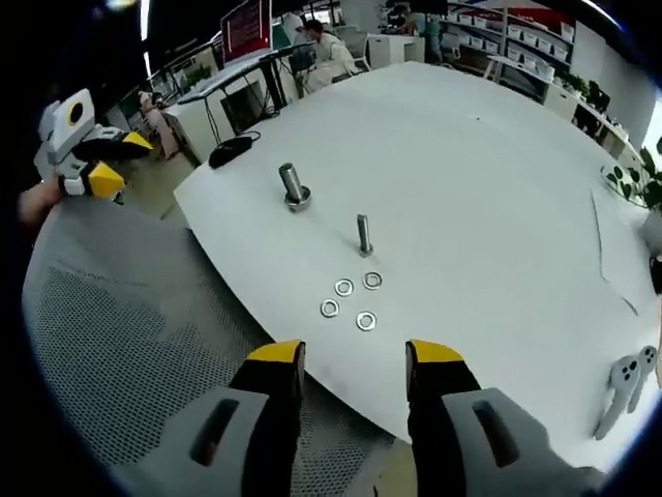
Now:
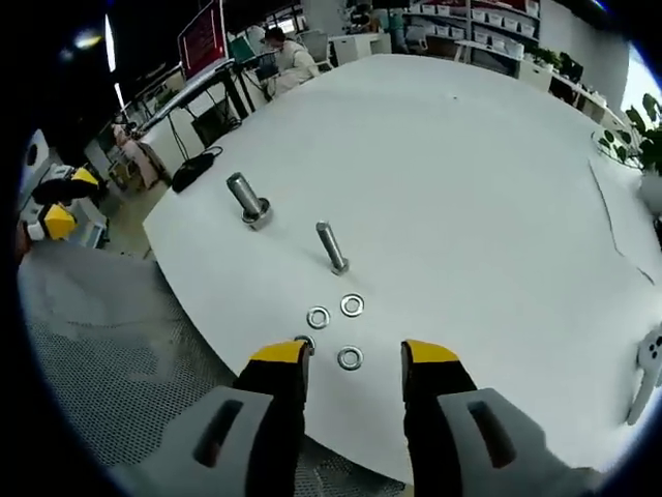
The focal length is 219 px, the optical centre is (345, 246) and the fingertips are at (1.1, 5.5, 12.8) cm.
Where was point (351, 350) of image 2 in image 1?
[368, 315]
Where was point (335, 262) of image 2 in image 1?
[363, 246]
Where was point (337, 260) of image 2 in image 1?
[365, 245]
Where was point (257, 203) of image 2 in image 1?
[299, 190]
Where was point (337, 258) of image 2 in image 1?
[366, 243]
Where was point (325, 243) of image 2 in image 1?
[360, 231]
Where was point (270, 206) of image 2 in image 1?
[310, 194]
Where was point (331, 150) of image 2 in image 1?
[366, 153]
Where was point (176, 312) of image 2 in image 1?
[205, 276]
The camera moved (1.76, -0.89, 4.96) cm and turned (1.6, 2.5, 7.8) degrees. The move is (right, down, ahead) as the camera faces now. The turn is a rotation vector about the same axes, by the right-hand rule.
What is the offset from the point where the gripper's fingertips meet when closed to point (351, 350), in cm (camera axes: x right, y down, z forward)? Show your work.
Same point in image 1: (368, 315)
Lens distortion: too large to triangulate
Estimated depth ≈ 15.3 cm
Right of the camera ≈ 0.5 cm
Down from the camera ≈ 7.8 cm
From the fingertips = (right, down, depth) - fingertips = (0.5, 7.8, 15.3) - (1.1, 5.5, 12.8) = (-0.6, 2.3, 2.5) cm
Is that point where the fingertips would close? no
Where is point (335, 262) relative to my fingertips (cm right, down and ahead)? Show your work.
Same point in image 1: (363, 246)
Lens distortion: small
Without the rotation = (363, 246) rotated by (-1.6, -2.5, -7.8) degrees = (354, 250)
Shift in x = 354 - 335 = 19 px
Pixels from centre = 354 - 345 = 9 px
Depth = (focal length × move right - pixels from centre × move ahead) / shift = (219 × 1.76 - 9 × 4.96) / 19 = (385.44 - 44.64) / 19 = 340.8 / 19 = 17.9 cm
Right of the camera = (x - centre x) × depth / focal length = (335 - 345) × 17.9 / 219 = -0.8 cm
Down from the camera = (y - centre y) × depth / focal length = (262 - 246) × 17.9 / 219 = 1.3 cm
From the fingertips = (right, down, depth) - fingertips = (-0.8, 1.3, 17.9) - (1.1, 5.5, 12.8) = (-1.9, -4.2, 5.1) cm
Is that point where the fingertips would close? no
